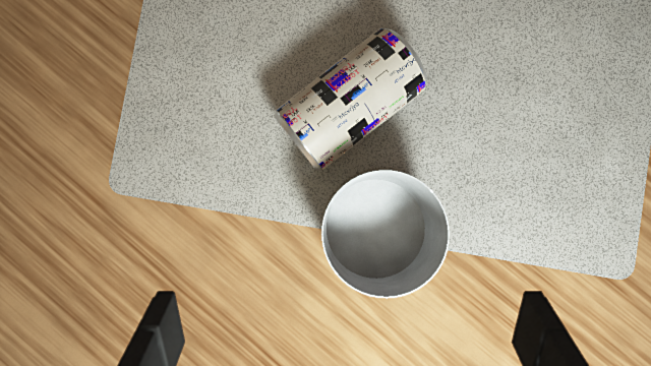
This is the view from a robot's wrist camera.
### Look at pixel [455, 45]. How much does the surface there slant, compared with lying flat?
roughly 0°

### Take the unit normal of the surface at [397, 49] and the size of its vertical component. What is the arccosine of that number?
roughly 6°

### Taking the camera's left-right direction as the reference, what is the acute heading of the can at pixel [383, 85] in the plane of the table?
roughly 38°

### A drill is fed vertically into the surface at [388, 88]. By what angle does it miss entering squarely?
roughly 30°

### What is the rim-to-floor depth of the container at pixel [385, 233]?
roughly 8 cm

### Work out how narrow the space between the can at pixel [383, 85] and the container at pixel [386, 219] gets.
roughly 2 cm

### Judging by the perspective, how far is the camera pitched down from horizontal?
roughly 87°

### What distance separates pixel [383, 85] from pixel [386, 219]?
roughly 12 cm

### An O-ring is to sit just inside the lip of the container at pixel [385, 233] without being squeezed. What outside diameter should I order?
roughly 9 cm

